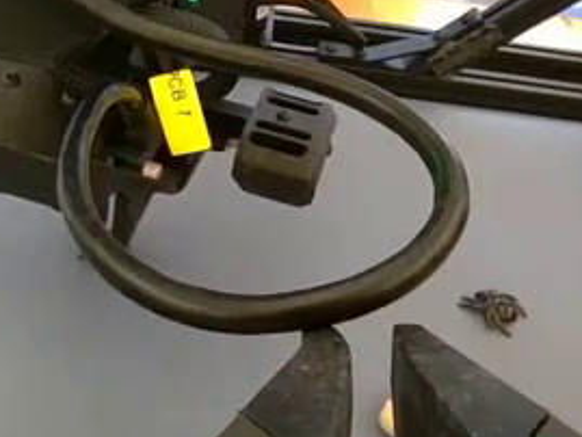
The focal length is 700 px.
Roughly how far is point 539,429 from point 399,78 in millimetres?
424

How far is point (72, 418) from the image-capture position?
0.27 metres

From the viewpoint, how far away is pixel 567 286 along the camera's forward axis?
0.37m

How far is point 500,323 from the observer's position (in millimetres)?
341

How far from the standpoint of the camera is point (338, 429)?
7.5cm

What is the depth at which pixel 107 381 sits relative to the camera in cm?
28.6

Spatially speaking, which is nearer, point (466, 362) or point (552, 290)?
point (466, 362)

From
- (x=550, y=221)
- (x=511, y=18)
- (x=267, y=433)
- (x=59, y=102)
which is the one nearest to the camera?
(x=267, y=433)

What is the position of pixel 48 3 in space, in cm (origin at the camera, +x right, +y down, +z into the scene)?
(-5.5, -4.9, 15.9)

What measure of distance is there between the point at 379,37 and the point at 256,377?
0.955ft

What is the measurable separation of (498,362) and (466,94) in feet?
0.72

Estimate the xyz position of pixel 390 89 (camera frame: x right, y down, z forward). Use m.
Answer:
(0.067, -0.087, 0.478)

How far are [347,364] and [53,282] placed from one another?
259 millimetres

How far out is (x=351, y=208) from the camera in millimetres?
389

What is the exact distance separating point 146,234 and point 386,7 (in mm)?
330

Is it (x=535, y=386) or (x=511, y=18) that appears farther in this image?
(x=511, y=18)

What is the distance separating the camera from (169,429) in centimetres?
27.4

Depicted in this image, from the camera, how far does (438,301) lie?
347 millimetres

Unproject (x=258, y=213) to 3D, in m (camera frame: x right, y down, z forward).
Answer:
(-0.017, -0.003, 0.375)

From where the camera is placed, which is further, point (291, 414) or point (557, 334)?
point (557, 334)

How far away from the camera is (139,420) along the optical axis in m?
0.28

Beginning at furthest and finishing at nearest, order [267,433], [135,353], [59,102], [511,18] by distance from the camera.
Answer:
1. [511,18]
2. [135,353]
3. [59,102]
4. [267,433]

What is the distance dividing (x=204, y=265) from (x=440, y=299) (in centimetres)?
11.8
